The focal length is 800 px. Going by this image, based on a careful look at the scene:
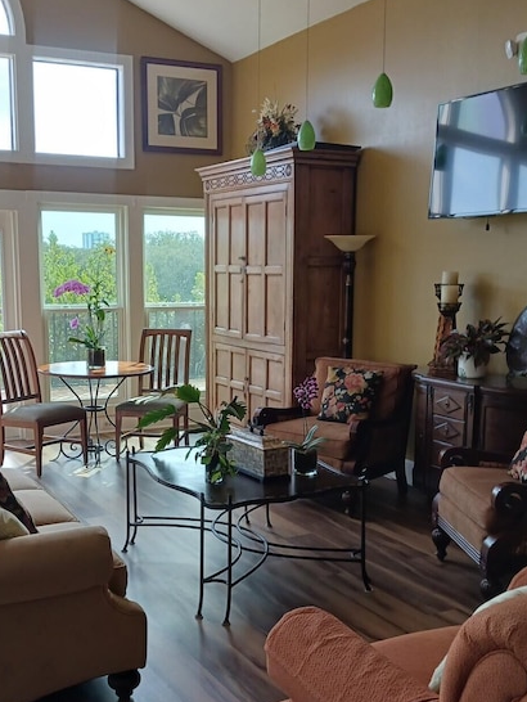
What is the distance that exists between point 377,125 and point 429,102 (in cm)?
54

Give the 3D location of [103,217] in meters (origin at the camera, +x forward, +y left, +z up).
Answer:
(6.95, 1.39, 1.15)

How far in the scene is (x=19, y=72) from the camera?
6446 mm

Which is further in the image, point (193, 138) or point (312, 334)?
point (193, 138)

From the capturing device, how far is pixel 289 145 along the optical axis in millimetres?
5495

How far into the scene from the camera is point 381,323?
566cm

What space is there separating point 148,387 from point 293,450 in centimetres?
323

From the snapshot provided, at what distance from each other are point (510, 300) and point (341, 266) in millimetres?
1433

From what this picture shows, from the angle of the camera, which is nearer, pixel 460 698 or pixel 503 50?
pixel 460 698

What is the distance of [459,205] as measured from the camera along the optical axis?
4799mm

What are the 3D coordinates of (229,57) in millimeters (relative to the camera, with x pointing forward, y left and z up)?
(7125, 302, 2560)

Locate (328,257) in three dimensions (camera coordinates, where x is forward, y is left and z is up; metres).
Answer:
(5.70, -0.45, 0.65)

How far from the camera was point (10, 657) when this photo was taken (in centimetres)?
245

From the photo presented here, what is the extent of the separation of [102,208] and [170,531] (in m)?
3.47

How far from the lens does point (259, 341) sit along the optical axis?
19.6 ft

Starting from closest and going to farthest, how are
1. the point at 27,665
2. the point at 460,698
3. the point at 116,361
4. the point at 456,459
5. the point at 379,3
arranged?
the point at 460,698 → the point at 27,665 → the point at 456,459 → the point at 379,3 → the point at 116,361

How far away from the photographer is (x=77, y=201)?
6.76 metres

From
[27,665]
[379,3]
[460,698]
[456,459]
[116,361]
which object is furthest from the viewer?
[116,361]

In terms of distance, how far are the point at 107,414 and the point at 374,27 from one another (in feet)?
11.9

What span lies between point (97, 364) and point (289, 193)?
1.88 m

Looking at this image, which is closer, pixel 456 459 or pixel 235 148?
pixel 456 459

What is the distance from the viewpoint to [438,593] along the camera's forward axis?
3652 mm

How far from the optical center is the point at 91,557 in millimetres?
2522
